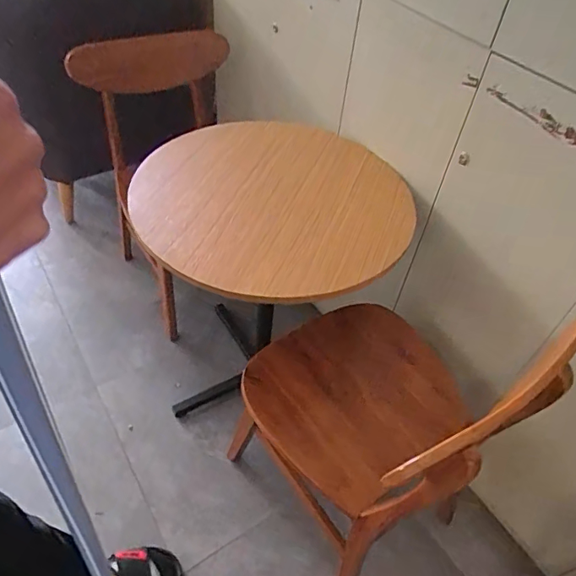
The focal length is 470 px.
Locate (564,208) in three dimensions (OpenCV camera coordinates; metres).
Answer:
(0.473, -0.136, 0.803)

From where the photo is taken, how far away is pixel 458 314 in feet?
3.551

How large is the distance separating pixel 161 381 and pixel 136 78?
0.976m

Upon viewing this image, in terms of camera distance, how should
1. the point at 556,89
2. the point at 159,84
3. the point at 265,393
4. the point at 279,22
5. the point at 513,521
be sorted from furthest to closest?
1. the point at 159,84
2. the point at 279,22
3. the point at 513,521
4. the point at 265,393
5. the point at 556,89

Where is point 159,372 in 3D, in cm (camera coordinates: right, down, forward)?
(-41.2, 27.2, 150.3)

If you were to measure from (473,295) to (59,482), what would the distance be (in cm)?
90.8

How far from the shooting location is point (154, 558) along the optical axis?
1.121m

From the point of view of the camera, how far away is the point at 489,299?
1.019 metres

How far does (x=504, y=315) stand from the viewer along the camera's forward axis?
3.284 feet

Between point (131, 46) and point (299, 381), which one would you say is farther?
point (131, 46)

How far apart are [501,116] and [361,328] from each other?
0.537 meters

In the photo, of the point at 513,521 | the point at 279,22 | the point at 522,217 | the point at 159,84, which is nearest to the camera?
the point at 522,217

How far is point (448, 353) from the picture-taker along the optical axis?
1089 mm

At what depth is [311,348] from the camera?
3.604 ft

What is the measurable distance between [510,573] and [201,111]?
1.623 metres

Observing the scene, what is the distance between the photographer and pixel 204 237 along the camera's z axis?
0.847 meters

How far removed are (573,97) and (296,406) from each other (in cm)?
73.5

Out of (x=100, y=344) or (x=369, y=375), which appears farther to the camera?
(x=100, y=344)

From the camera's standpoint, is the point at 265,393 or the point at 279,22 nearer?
the point at 265,393

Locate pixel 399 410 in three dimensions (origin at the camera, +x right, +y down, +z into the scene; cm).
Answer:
(23.9, 26.0, 100.1)

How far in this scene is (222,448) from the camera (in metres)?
1.309

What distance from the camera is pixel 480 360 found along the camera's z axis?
104.5cm

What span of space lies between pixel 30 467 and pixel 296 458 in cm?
94.2
